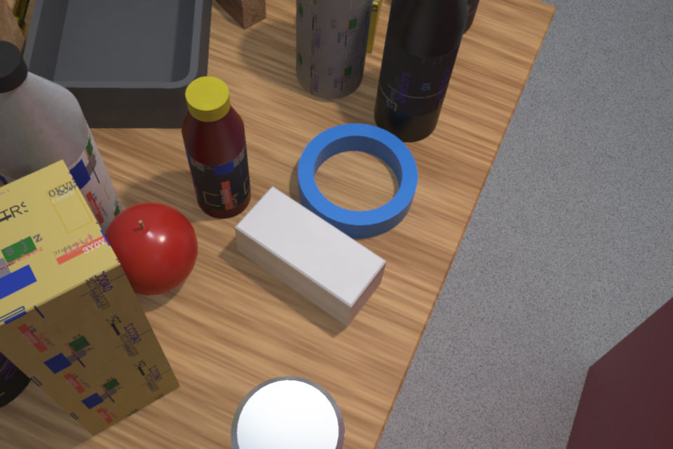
**Question:** For this image, determine the depth of the surface at (356,205). (Unit: centimetres) Spell it out.
**Answer:** sixty-three centimetres

**Question:** Which is nearer to us in this shot, the bottle at (216,149) or the box at (73,305)?
**Answer:** the box

**Question:** Depth comparison between the surface at (254,43) and the block at (310,255): which is farther?
**Answer:** the surface at (254,43)

**Question:** What depth would a depth sensor at the camera report for the surface at (371,137)? (Unit: centimetres) Spell it out.
**Answer:** sixty-four centimetres

**Question:** Is the surface at (141,215) less than 40 centimetres out from the lens?
**Answer:** no

